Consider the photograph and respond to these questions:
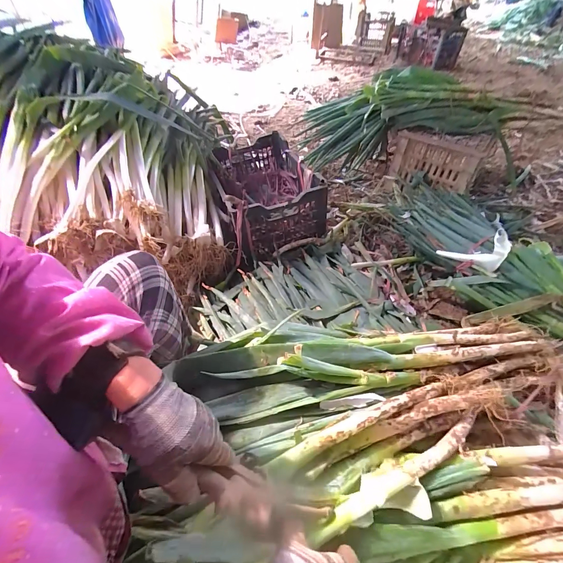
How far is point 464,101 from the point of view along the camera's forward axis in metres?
1.160

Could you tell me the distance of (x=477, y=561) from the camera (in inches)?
17.79

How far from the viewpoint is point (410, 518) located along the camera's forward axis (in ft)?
1.394

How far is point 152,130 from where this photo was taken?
1019 mm

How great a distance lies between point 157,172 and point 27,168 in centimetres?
33.4

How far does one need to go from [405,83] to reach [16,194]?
1.317m

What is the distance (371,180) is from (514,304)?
34.30 inches

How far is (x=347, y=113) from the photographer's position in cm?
126.9

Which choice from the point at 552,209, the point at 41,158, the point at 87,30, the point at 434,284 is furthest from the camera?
the point at 87,30

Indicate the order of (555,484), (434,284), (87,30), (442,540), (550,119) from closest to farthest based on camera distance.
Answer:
1. (442,540)
2. (555,484)
3. (434,284)
4. (550,119)
5. (87,30)

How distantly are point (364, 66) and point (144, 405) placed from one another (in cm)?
278.7

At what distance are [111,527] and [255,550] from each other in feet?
0.527

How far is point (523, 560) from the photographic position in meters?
0.457

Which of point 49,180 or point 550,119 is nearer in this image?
point 49,180

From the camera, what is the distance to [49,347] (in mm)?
273

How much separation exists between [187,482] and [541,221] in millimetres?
1565

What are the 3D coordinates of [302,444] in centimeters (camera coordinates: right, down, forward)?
(3.2, 25.1, 47.0)

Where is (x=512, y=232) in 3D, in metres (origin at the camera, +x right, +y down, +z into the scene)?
(0.912, -0.195, 1.205)

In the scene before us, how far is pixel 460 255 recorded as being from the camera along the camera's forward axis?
3.187 ft

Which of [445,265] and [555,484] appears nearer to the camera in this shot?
[555,484]

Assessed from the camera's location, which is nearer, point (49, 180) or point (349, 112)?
point (49, 180)

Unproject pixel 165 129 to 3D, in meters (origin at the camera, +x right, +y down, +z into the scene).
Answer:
(-0.390, -0.511, 1.026)

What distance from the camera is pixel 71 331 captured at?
0.282 m
